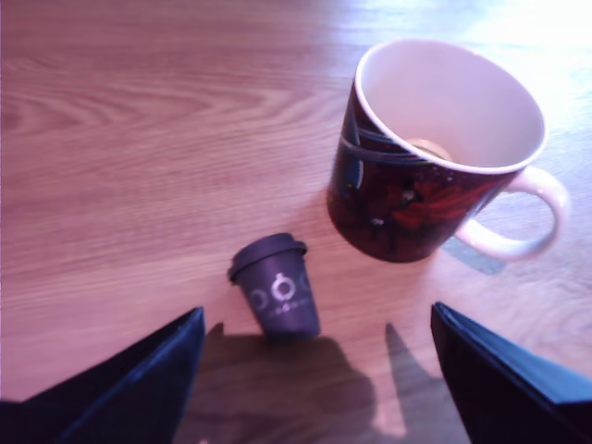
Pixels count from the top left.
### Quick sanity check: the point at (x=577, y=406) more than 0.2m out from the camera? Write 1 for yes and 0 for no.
0

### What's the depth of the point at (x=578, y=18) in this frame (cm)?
about 42.6cm

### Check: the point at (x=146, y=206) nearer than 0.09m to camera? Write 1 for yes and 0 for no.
0

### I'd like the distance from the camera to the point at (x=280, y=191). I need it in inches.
about 9.2in

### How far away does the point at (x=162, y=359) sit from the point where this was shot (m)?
about 0.103m

